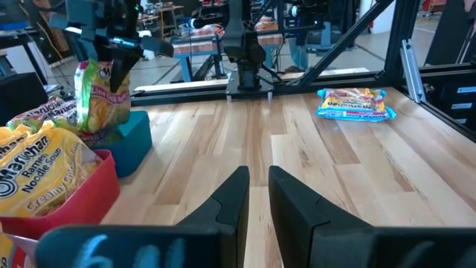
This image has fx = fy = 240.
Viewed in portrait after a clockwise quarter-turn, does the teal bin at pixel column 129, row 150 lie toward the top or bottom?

top

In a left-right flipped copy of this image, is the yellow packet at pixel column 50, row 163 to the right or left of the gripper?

right

